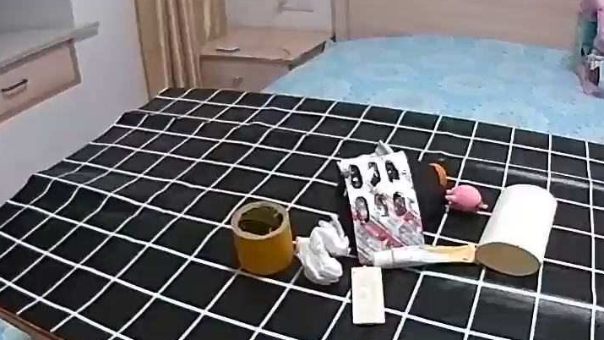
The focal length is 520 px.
Prompt: Give me the depth of the brown tape roll.
Options: 0.284 metres | 0.442 metres | 0.118 metres | 0.183 metres
Response: 0.442 metres

Prompt: How wide should I open the fingers to get around the brown tape roll?
Options: 0.080 metres | 0.246 metres | 0.046 metres | 0.141 metres
Response: 0.046 metres

